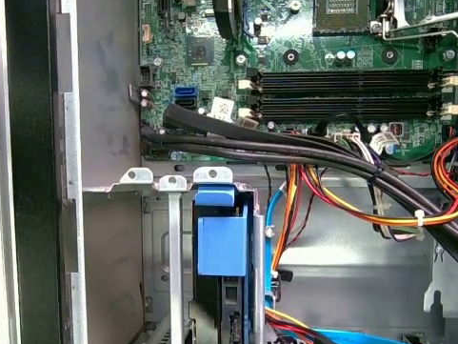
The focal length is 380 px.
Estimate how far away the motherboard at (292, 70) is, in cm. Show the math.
Actual size ~ 23.7 cm
Opposite edges: (141, 69), (456, 72)
Apparent size = sqrt((456 - 141)**2 + (72 - 69)**2) = 315 px
Depth = focal length * actual size / apparent size = 380 * 23.7 / 315 = 28.6 cm
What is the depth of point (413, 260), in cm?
31.4
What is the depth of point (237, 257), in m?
0.167
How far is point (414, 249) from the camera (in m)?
0.313
